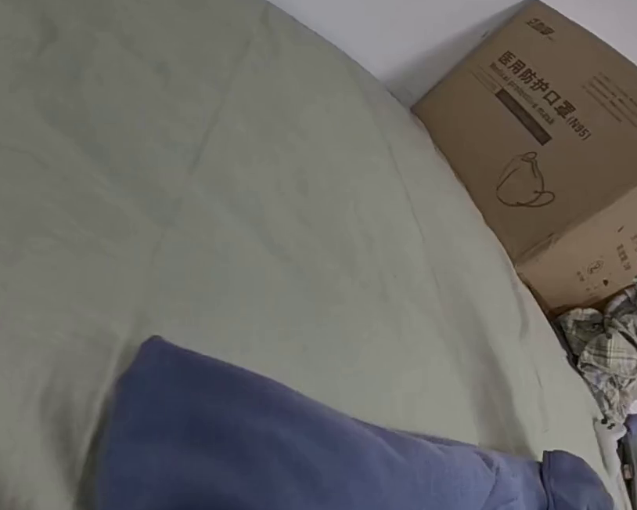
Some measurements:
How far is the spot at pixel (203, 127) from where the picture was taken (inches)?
10.6
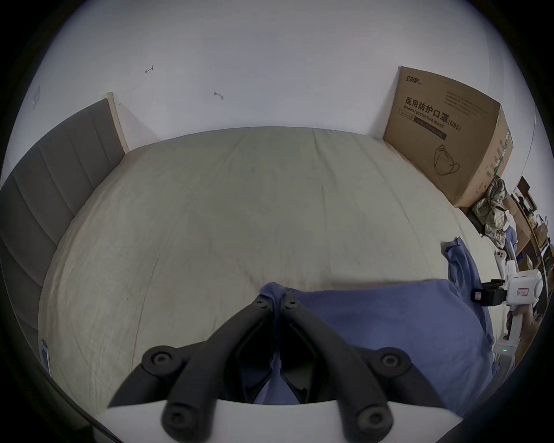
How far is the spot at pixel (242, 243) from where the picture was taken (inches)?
10.2
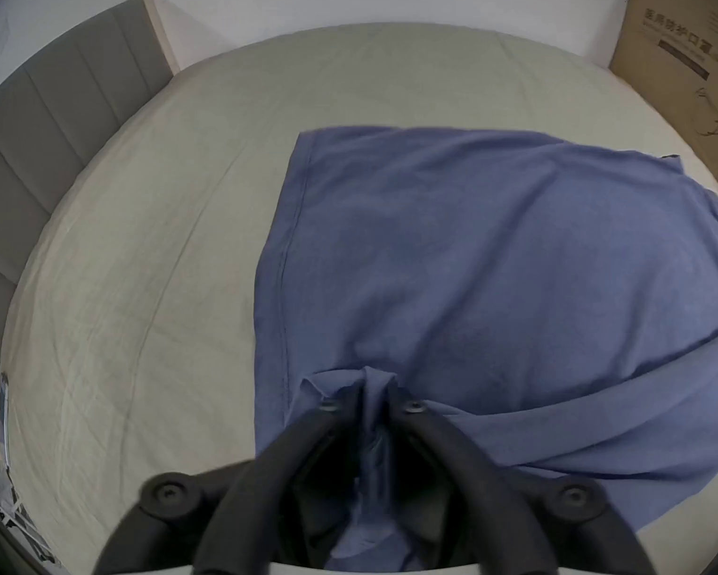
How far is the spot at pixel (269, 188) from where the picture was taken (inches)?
7.5
